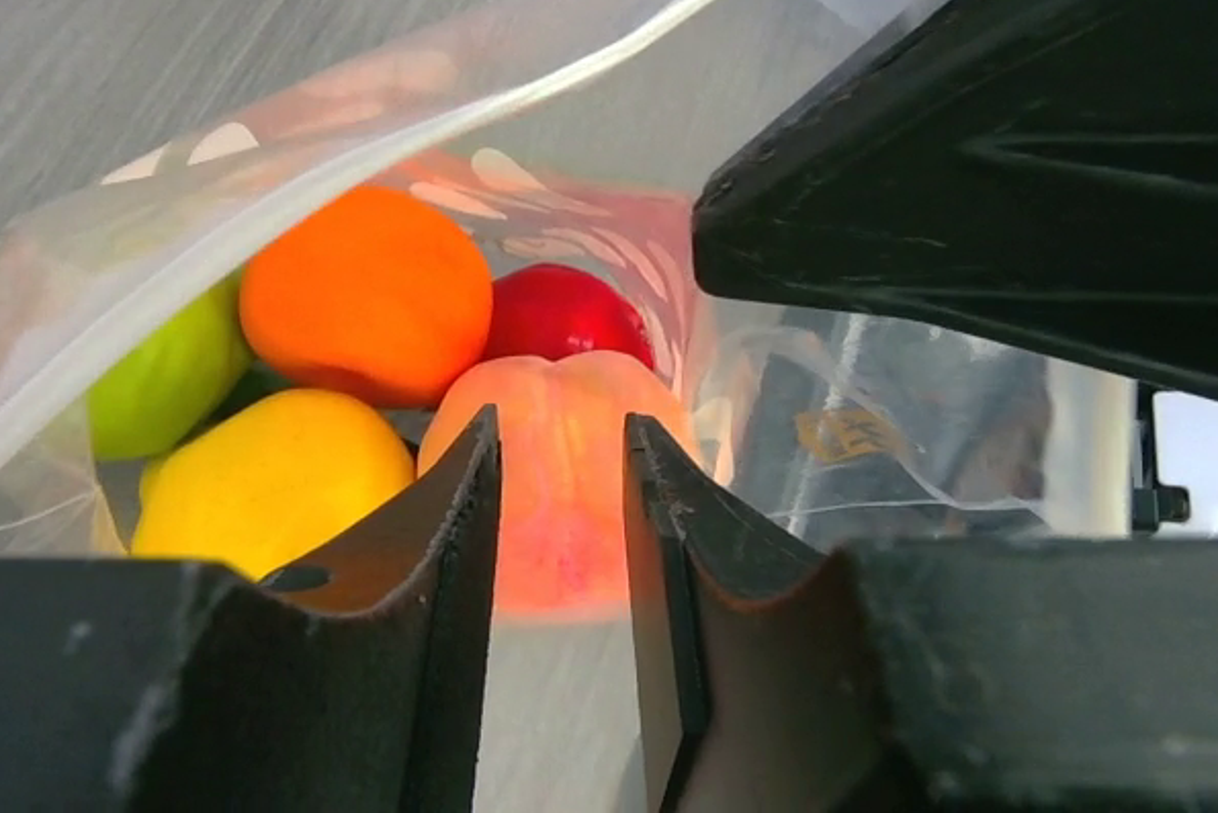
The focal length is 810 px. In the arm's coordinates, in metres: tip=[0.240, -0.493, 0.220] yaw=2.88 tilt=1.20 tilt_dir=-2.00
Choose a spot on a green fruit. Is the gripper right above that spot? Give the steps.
Green fruit: at (160, 383)
Going straight down, the gripper lands at: (382, 500)
Error right in the picture: about -0.080 m
Error up in the picture: about 0.027 m
Picture right, in the arm's axes = (cos(yaw), sin(yaw)) = (cos(2.88), sin(2.88)) = (-0.966, 0.259)
Picture up, in the arm's axes = (-sin(yaw), cos(yaw)) = (-0.259, -0.966)
Move = error right * picture right + error up * picture up = -0.080 * (-0.966, 0.259) + 0.027 * (-0.259, -0.966) = (0.070, -0.047) m
Target = tip + move = (0.240, -0.493) + (0.070, -0.047) = (0.310, -0.540) m
Length of the move = sqrt(0.070^2 + (-0.047)^2) = 0.084 m
Lined up (within 0.02 m)? 0.084 >= 0.02, so no
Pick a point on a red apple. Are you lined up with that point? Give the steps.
Red apple: at (555, 318)
Going straight down, the gripper lands at: (382, 500)
Error right in the picture: about 0.035 m
Error up in the picture: about 0.052 m
Picture right, in the arm's axes = (cos(yaw), sin(yaw)) = (cos(2.88), sin(2.88)) = (-0.966, 0.259)
Picture up, in the arm's axes = (-sin(yaw), cos(yaw)) = (-0.259, -0.966)
Move = error right * picture right + error up * picture up = 0.035 * (-0.966, 0.259) + 0.052 * (-0.259, -0.966) = (-0.047, -0.041) m
Target = tip + move = (0.240, -0.493) + (-0.047, -0.041) = (0.193, -0.534) m
Length of the move = sqrt((-0.047)^2 + (-0.041)^2) = 0.062 m
Lined up (within 0.02 m)? 0.062 >= 0.02, so no
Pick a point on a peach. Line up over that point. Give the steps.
Peach: at (561, 465)
Going straight down, the gripper lands at: (382, 500)
Error right in the picture: about 0.020 m
Error up in the picture: about -0.001 m
Picture right, in the arm's axes = (cos(yaw), sin(yaw)) = (cos(2.88), sin(2.88)) = (-0.966, 0.259)
Picture up, in the arm's axes = (-sin(yaw), cos(yaw)) = (-0.259, -0.966)
Move = error right * picture right + error up * picture up = 0.020 * (-0.966, 0.259) + (-0.001) * (-0.259, -0.966) = (-0.019, 0.006) m
Target = tip + move = (0.240, -0.493) + (-0.019, 0.006) = (0.221, -0.487) m
Length of the move = sqrt((-0.019)^2 + 0.006^2) = 0.01992 m
Lined up already (within 0.02 m)? 0.01992 < 0.02, so yes
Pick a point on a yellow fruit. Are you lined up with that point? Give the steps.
Yellow fruit: at (269, 482)
Going straight down, the gripper lands at: (382, 500)
Error right in the picture: about -0.048 m
Error up in the picture: about -0.003 m
Picture right, in the arm's axes = (cos(yaw), sin(yaw)) = (cos(2.88), sin(2.88)) = (-0.966, 0.259)
Picture up, in the arm's axes = (-sin(yaw), cos(yaw)) = (-0.259, -0.966)
Move = error right * picture right + error up * picture up = -0.048 * (-0.966, 0.259) + (-0.003) * (-0.259, -0.966) = (0.047, -0.010) m
Target = tip + move = (0.240, -0.493) + (0.047, -0.010) = (0.287, -0.503) m
Length of the move = sqrt(0.047^2 + (-0.010)^2) = 0.048 m
Lined up (within 0.02 m)? 0.048 >= 0.02, so no
